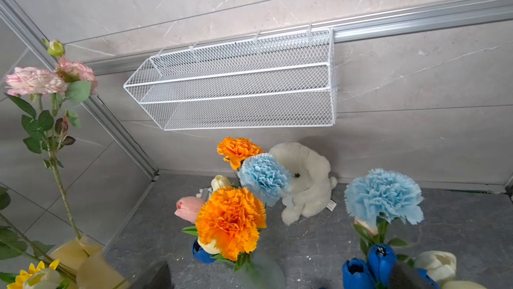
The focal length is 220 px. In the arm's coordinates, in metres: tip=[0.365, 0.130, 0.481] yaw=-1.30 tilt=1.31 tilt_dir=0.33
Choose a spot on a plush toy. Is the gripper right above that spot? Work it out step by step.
Plush toy: at (305, 179)
Going straight down, the gripper lands: below the image
Gap right in the image ≈ -0.013 m
Gap up in the image ≈ 0.286 m
Image right, in the arm's axes = (cos(yaw), sin(yaw)) = (cos(-1.30), sin(-1.30)) = (0.267, -0.964)
Image up, in the arm's axes = (-sin(yaw), cos(yaw)) = (0.964, 0.267)
Move = gap right × image right + gap up × image up = -0.013 × (0.267, -0.964) + 0.286 × (0.964, 0.267) = (0.272, 0.089) m
Target = tip + move = (0.365, 0.130) + (0.272, 0.089) = (0.637, 0.219) m
Length of the move = √(0.272² + 0.089²) = 0.286 m
Lined up (within 0.02 m)? 0.286 ≥ 0.02, so no
